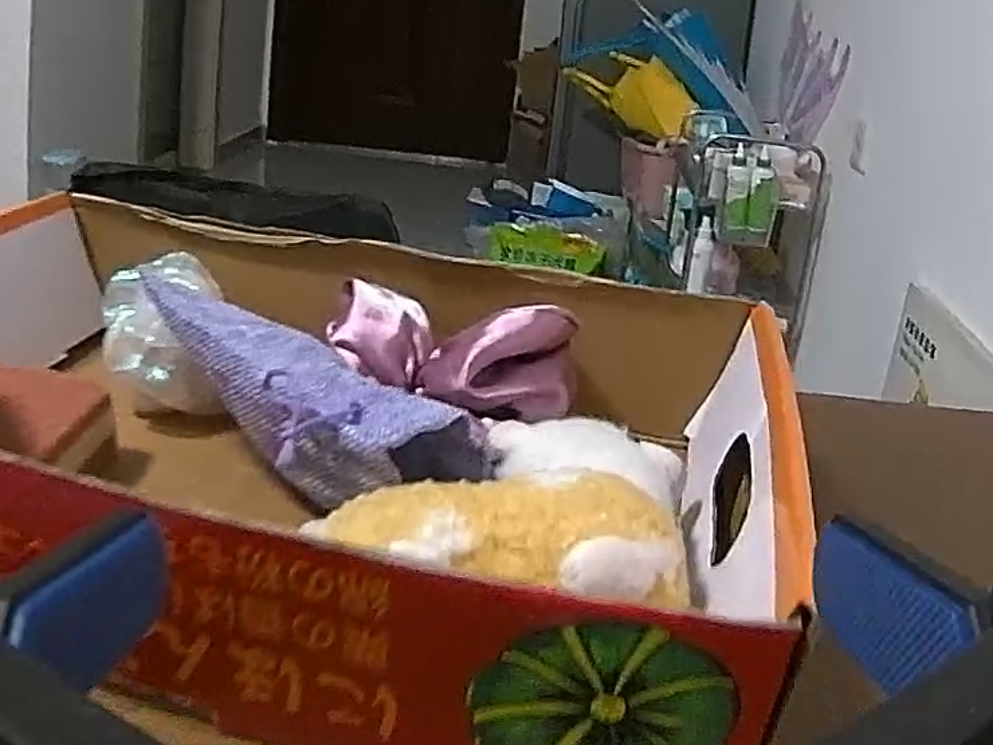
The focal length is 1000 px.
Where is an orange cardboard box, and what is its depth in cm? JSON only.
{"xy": [306, 646], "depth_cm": 21.7}
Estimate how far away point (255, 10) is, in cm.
451.2
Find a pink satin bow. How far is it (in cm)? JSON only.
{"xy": [507, 368], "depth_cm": 37.2}
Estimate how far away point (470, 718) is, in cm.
21.4
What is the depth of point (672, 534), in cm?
25.4
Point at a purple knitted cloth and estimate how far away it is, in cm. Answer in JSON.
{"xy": [337, 434], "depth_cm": 28.7}
